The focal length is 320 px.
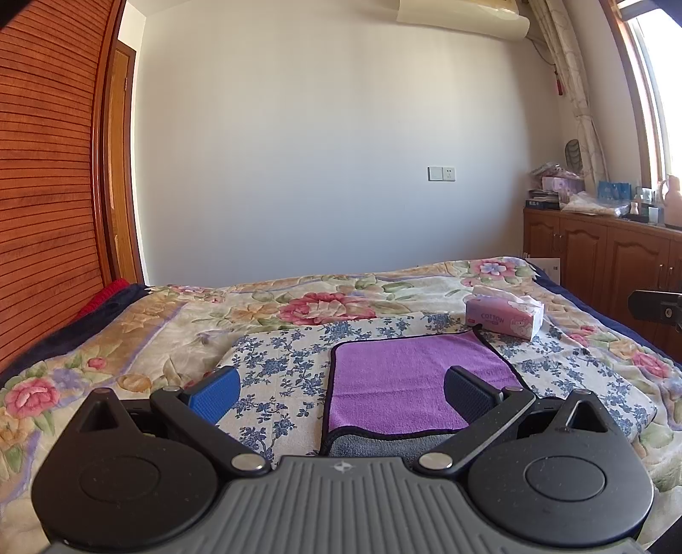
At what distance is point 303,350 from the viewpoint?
58.8 centimetres

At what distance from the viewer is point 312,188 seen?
1.73m

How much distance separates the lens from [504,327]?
571mm

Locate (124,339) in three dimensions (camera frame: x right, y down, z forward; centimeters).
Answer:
(-51.8, 10.4, 61.2)

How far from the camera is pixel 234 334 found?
27.72 inches

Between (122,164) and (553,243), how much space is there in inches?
102.86

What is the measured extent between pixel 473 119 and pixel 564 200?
74.0 centimetres

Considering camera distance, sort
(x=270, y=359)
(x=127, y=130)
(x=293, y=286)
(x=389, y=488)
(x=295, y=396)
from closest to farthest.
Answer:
(x=389, y=488) < (x=295, y=396) < (x=270, y=359) < (x=293, y=286) < (x=127, y=130)

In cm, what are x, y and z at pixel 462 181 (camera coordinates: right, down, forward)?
(71.0, -68.6, 173.8)

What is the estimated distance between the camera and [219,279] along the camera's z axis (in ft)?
6.07

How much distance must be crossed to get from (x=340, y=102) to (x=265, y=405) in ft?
5.66

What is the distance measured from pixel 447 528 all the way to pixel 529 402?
0.185ft

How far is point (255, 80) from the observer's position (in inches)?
59.41

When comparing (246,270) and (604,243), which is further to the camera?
(246,270)

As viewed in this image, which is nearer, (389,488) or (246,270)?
(389,488)

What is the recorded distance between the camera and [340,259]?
1.85 m

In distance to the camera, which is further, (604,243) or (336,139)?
(336,139)

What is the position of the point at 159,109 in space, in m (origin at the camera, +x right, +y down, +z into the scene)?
(-1.177, -1.181, 1.501)

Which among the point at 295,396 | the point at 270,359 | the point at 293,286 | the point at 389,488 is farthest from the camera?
the point at 293,286

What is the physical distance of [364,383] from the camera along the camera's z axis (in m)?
0.45

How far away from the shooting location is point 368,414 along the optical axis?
37.7 centimetres

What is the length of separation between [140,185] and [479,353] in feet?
6.79

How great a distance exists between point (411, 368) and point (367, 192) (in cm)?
144.4
